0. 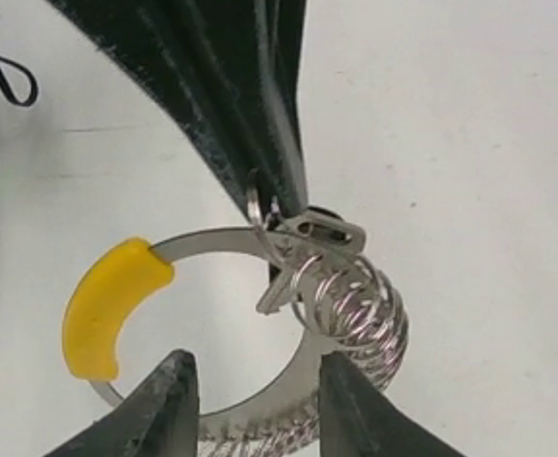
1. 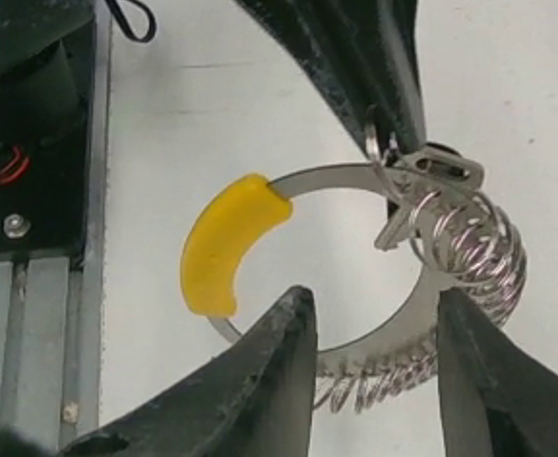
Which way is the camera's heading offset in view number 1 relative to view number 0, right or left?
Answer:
left
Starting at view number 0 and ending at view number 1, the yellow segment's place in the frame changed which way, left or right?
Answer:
right
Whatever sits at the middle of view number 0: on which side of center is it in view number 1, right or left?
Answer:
right
